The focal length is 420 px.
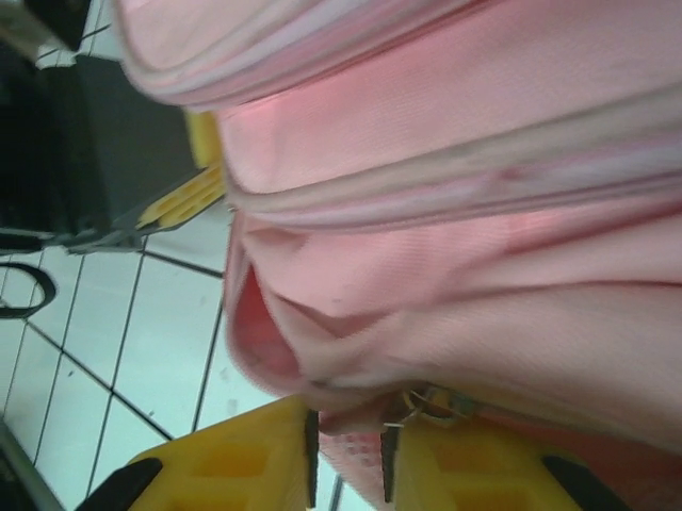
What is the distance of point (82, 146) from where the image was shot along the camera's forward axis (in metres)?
0.145

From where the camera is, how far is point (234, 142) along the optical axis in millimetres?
100

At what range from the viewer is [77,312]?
1.139ft

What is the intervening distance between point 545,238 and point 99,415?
0.328 m

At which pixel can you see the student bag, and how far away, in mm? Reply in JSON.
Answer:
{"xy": [448, 286], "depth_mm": 74}

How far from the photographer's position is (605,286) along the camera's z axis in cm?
6.1

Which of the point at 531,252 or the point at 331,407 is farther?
the point at 331,407

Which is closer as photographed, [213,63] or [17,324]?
[213,63]

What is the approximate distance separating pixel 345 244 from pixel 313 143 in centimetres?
2.1

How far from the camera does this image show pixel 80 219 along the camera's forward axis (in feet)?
0.480

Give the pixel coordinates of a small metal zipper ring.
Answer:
[426,404]

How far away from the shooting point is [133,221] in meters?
0.152

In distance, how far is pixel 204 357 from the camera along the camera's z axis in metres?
0.235

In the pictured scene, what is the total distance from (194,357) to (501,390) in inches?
8.14

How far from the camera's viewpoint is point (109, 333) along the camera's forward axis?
0.307m

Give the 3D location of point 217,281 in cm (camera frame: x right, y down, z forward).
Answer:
(-6.9, 1.2, 23.7)

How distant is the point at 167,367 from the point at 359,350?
208 mm

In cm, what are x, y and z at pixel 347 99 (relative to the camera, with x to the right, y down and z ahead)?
(0.1, -3.0, 7.8)

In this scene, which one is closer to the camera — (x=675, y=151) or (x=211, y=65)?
(x=675, y=151)
